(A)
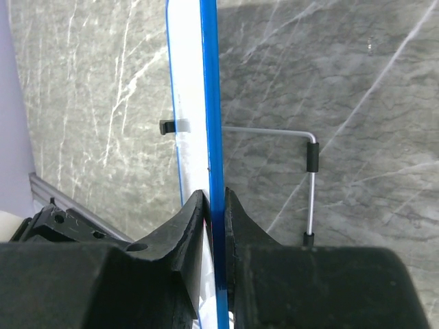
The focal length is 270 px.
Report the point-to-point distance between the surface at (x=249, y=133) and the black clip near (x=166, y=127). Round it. 10 centimetres
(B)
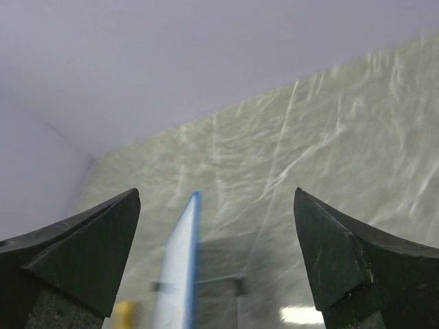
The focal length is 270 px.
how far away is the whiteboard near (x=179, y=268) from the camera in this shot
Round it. 37 centimetres
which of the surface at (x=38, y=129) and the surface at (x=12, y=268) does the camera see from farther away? the surface at (x=38, y=129)
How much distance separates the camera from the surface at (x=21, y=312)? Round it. 7 centimetres
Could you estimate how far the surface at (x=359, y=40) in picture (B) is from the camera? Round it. 57 centimetres
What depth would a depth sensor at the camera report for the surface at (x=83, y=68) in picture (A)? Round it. 43 centimetres
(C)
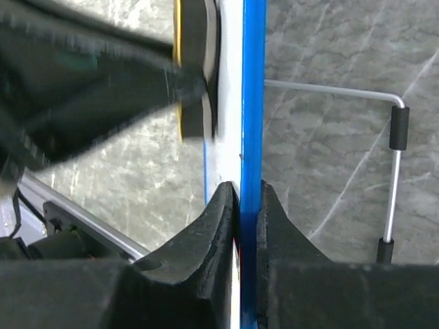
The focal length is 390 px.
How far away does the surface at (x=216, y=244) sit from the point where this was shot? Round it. 9 centimetres
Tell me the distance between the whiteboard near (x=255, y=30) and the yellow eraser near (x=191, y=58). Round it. 8 centimetres
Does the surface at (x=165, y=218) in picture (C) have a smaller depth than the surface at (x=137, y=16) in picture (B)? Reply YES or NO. YES
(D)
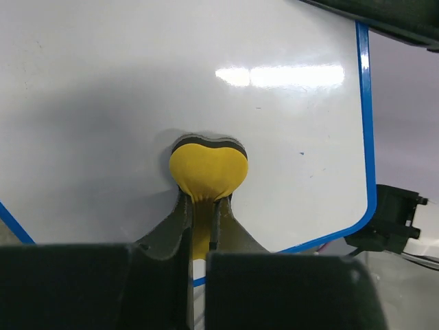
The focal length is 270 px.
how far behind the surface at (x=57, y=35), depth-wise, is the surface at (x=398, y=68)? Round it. 42 centimetres
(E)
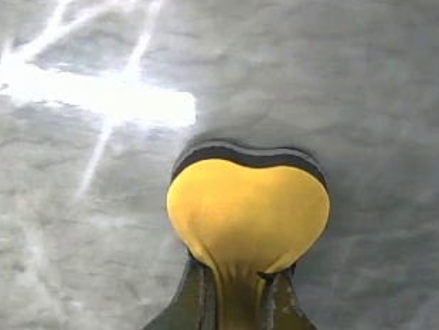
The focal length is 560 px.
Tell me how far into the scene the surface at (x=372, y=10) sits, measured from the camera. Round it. 13 centimetres
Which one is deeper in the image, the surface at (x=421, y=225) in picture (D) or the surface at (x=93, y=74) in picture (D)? the surface at (x=421, y=225) in picture (D)
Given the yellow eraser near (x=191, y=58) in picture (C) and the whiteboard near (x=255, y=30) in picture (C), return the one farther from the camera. the yellow eraser
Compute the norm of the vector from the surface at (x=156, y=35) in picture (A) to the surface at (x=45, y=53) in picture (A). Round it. 30 centimetres
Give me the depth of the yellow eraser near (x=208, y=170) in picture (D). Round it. 13 centimetres
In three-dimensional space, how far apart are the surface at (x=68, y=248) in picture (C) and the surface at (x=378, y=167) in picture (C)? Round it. 44 centimetres
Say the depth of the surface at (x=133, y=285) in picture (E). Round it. 16 centimetres
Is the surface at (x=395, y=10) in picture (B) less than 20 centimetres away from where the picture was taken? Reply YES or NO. NO
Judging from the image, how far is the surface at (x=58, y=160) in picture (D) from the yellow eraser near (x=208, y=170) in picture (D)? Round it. 8 centimetres
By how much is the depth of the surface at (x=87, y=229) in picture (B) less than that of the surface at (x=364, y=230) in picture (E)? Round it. 6 centimetres
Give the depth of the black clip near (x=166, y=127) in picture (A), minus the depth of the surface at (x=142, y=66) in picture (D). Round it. 18 centimetres
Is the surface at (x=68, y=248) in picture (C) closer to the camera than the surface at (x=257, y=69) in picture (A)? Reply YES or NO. NO
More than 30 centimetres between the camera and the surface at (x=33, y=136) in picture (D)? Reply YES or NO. NO
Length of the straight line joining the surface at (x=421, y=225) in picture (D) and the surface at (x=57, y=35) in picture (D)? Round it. 40 centimetres
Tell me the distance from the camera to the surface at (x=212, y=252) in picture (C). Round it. 9 centimetres
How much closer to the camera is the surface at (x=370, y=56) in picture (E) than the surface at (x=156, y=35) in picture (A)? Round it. 19 centimetres
